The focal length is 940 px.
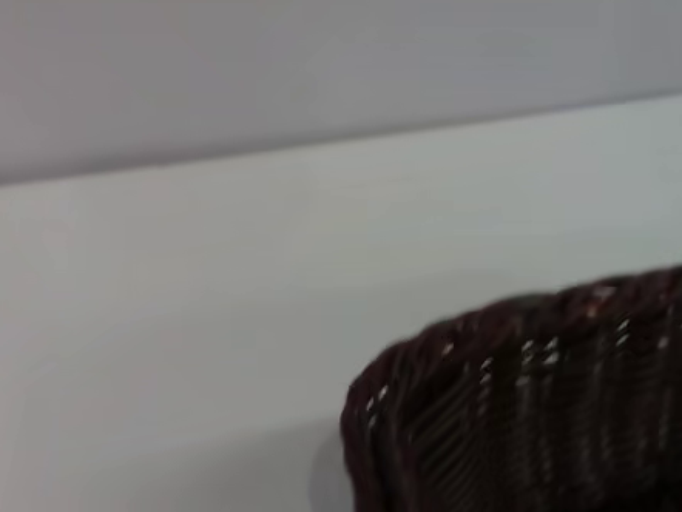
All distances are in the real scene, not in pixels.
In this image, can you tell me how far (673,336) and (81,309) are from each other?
259 millimetres

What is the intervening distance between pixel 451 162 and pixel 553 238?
7.7 centimetres

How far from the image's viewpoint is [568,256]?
1.530 feet

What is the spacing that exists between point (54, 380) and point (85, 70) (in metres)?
0.15

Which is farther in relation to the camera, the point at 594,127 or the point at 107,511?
the point at 594,127

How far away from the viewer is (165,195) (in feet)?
1.62

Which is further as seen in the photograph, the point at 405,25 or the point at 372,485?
the point at 405,25

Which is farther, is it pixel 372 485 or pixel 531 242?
pixel 531 242

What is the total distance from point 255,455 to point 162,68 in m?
0.20

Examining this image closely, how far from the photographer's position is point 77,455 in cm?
37.9

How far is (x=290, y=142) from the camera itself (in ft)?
1.75

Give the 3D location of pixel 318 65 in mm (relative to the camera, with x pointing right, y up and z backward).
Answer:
(-12, 101, -501)

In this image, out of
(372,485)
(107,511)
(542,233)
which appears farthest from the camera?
(542,233)

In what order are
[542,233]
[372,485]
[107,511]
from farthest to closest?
[542,233], [107,511], [372,485]

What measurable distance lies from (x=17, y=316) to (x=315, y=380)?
0.14 metres

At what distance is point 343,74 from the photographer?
1.676 feet

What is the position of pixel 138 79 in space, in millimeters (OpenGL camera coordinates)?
(-101, 88, -472)

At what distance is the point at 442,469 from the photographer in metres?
0.32

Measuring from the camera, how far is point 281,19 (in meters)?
0.47

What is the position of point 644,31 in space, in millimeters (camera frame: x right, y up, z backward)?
(172, 127, -543)

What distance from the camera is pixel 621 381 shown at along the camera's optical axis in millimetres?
343

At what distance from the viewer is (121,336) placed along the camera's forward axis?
0.42m

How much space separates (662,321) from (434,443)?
92 mm
